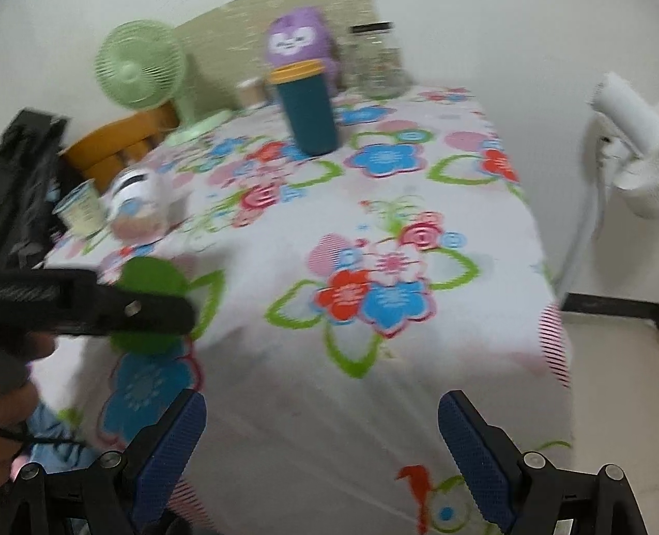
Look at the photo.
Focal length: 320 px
**The point at <215, 431> is how far from the camera?
A. 14 centimeters B. 27 centimeters**
A.

**The point at <295, 423> is how far from the camera?
A. 3 centimeters B. 14 centimeters C. 29 centimeters D. 6 centimeters**
B.

**The point at <143, 324> is how far from the camera?
A. 12 centimeters B. 96 centimeters C. 48 centimeters D. 24 centimeters**
A.

